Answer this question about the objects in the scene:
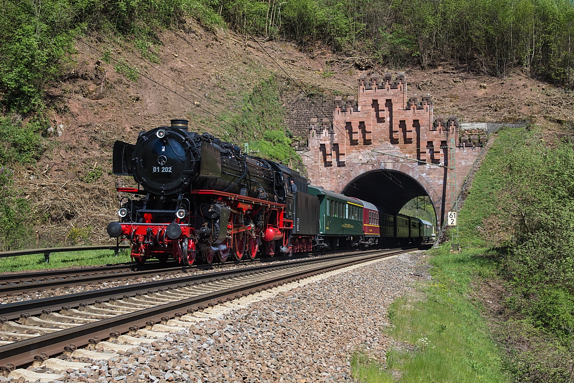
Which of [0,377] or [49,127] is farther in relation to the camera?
[49,127]

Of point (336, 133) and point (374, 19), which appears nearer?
point (336, 133)

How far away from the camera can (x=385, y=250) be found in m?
32.6

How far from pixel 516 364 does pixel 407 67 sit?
1831 inches

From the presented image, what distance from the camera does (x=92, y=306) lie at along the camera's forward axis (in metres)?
7.23

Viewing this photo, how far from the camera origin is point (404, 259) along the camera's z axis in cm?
2364

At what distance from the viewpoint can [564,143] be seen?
19.4 metres

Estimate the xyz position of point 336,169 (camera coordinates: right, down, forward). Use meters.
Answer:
(3.51, -1.54, 34.38)

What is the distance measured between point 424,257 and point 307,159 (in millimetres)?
12667

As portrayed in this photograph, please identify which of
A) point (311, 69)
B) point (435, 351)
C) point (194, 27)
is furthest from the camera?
point (311, 69)

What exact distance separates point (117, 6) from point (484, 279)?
25403 millimetres

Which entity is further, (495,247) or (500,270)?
(495,247)

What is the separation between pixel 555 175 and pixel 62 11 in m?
23.9

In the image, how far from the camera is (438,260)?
21938mm

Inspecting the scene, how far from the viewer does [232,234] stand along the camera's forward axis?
14.3 meters

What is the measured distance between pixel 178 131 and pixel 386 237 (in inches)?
1194

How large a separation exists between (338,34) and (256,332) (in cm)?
5357

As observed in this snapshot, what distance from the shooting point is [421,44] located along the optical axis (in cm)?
5259

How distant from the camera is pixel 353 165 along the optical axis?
3403 cm

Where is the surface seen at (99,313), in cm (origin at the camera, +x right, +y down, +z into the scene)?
(-266, 173, 687)

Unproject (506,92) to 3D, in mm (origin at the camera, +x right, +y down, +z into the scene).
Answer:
(18566, -8384, 41000)

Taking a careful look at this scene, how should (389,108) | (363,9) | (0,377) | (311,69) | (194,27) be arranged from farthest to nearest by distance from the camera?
(363,9), (311,69), (194,27), (389,108), (0,377)

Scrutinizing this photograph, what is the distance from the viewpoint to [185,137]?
1290 cm
